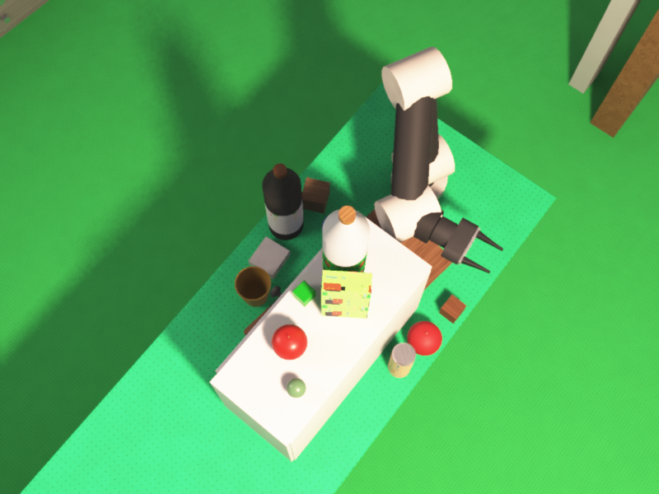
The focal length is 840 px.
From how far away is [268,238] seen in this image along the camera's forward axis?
2052 mm

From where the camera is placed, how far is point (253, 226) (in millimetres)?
2754

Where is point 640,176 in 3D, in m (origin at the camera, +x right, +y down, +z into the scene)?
(1.050, -0.238, 2.825)

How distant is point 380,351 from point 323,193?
1.355 ft

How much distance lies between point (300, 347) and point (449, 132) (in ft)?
2.717

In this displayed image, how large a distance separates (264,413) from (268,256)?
49.0 cm

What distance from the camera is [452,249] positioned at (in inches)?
72.63

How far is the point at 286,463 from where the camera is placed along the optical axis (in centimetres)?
189.1

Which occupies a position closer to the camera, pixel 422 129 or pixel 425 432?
pixel 422 129

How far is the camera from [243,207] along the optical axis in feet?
9.112

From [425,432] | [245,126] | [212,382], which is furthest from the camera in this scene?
[245,126]

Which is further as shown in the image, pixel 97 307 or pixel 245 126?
pixel 245 126

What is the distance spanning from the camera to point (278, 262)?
2030 millimetres

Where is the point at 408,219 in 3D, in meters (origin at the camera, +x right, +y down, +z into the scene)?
(0.175, -0.061, 1.843)

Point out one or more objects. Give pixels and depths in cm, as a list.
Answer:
- ball (296,388): 163.3 cm
- box (269,257): 203.5 cm

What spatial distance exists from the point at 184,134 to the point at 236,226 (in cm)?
38.9

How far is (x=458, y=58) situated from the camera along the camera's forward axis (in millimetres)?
2985

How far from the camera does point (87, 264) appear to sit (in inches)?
106.41
